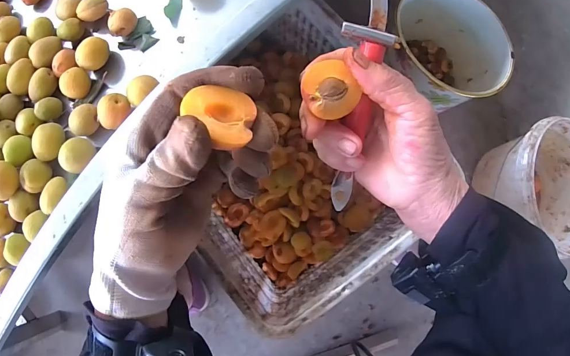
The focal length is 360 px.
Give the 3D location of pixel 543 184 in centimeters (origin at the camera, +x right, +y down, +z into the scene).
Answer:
(61.7, -0.6, 69.1)

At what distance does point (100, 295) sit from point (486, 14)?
2.270ft

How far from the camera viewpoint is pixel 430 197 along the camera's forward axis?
0.776 ft

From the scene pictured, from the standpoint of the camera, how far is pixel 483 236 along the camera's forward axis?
23.2 centimetres

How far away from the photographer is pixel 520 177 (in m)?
0.508

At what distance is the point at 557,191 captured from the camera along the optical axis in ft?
2.160

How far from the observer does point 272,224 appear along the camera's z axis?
63.4 centimetres

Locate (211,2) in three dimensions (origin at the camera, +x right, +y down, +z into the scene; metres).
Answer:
(-0.081, -0.201, 0.362)

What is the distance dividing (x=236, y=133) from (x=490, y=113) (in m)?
0.768

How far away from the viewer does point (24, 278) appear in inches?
10.74

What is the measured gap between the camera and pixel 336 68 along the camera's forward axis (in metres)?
0.212

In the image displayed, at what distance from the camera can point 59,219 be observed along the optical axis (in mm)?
279

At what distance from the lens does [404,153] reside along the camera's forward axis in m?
0.227

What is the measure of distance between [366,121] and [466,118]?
60.3 cm

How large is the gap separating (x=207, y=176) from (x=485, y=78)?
60.1cm

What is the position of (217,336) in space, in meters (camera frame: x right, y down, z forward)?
(-0.140, 0.324, 0.672)
